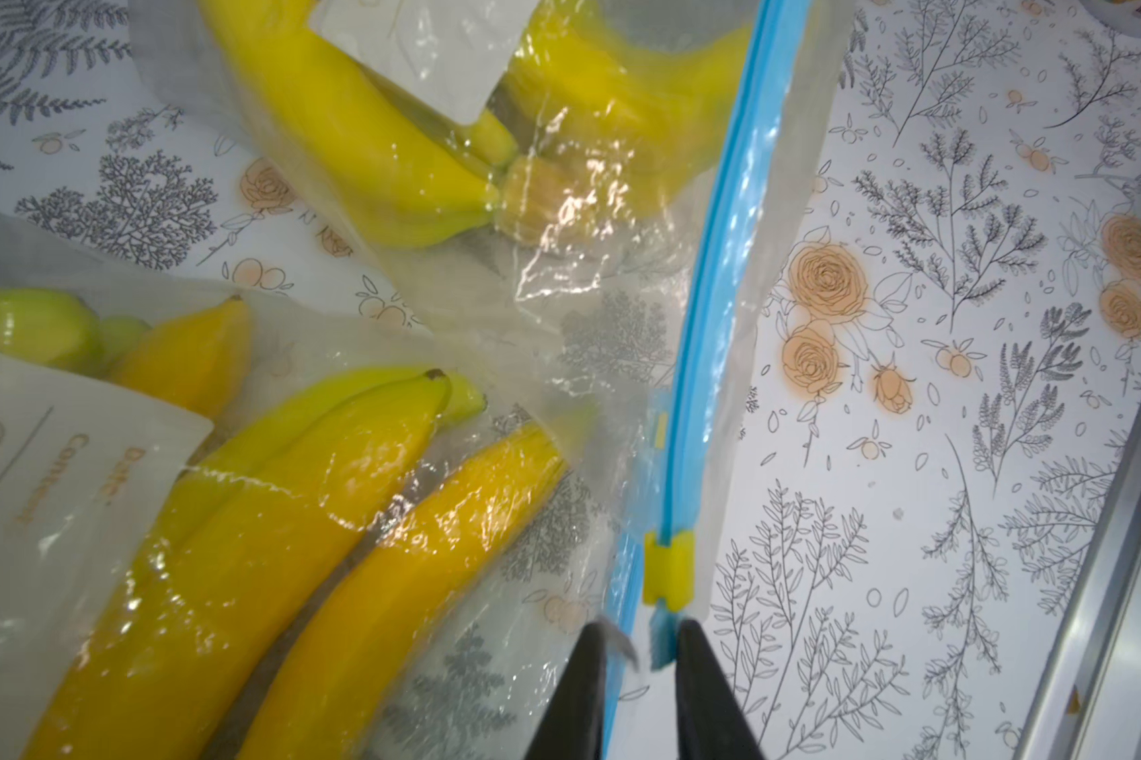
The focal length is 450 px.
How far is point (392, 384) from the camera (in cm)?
14.7
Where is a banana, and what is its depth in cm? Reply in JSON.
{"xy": [374, 621], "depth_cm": 12.5}
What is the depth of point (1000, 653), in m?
0.18
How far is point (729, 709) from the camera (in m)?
0.07
